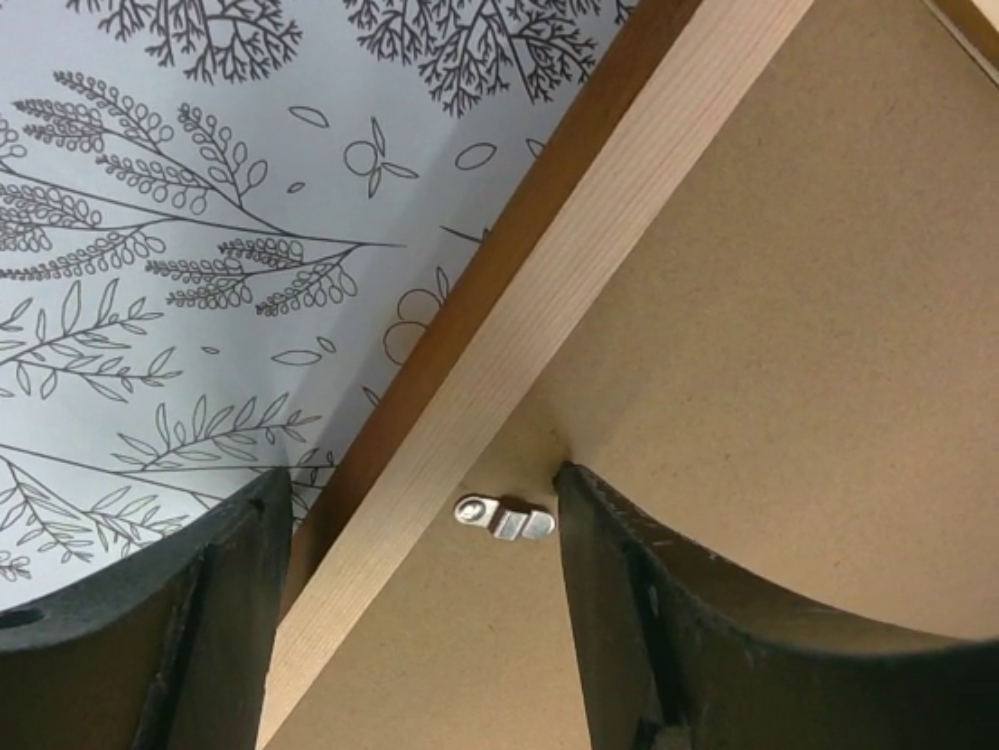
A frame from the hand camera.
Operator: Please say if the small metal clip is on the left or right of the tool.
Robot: Right.
